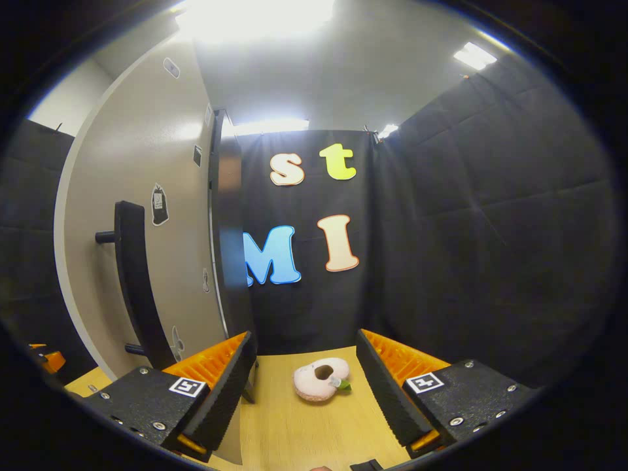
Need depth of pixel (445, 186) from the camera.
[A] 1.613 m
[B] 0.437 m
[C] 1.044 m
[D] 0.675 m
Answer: D
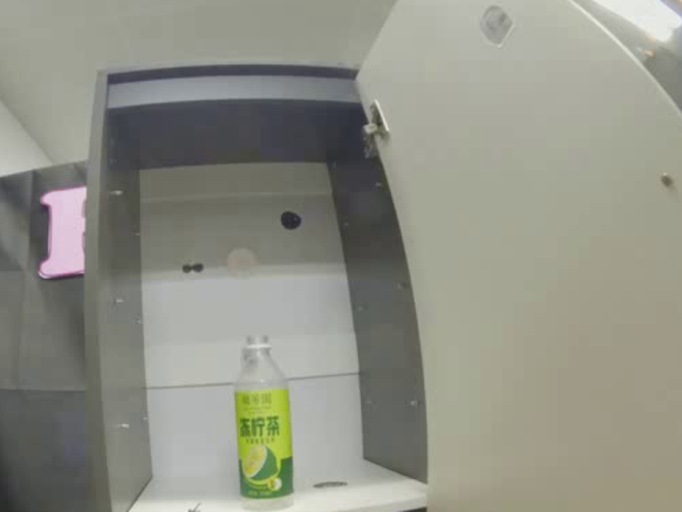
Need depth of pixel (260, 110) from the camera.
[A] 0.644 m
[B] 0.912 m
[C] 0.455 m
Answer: A
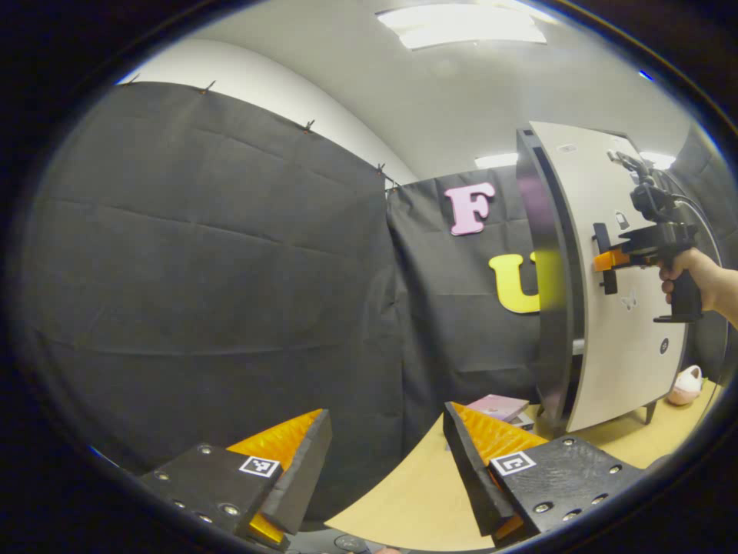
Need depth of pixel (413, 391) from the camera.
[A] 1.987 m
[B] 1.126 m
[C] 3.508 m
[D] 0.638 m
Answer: B
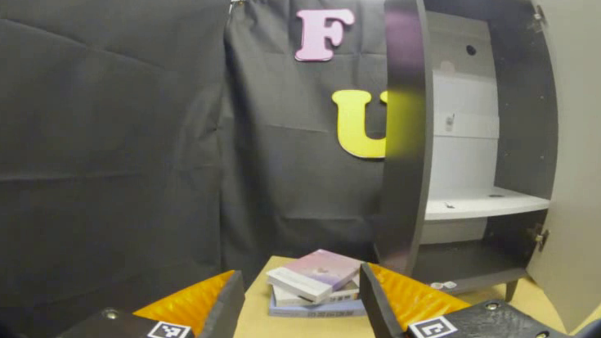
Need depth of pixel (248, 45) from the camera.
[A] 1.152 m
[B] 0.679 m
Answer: A
